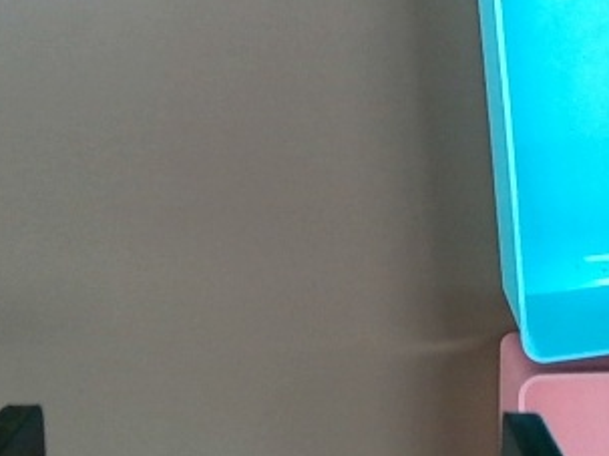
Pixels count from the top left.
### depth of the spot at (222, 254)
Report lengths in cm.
61 cm

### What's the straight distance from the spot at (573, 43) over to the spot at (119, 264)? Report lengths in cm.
39 cm

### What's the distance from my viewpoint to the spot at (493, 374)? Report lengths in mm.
629 mm

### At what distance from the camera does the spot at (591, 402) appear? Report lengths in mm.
630 mm

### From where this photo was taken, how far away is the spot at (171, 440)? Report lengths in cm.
65 cm

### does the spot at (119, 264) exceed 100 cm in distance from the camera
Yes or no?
no

